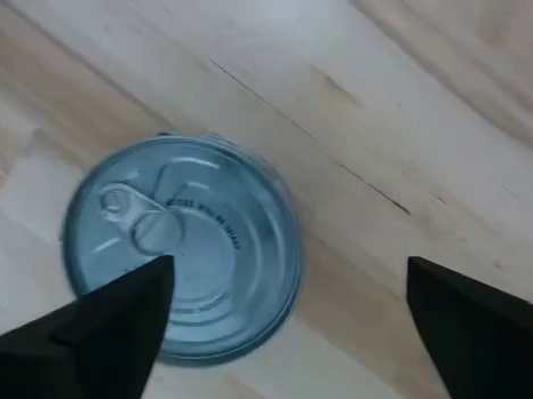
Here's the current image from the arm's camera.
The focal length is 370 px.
Input: The can near column 184, row 199 on the left side of the tool? Reply YES or NO.
Output: YES.
Input: in the cam frame, jaws up or down toward the can near column 184, row 199
Output: Up.
Input: how far in front of the tool tip is the can near column 184, row 199, along the approach
Report lengths in cm.
Output: 2.5 centimeters.
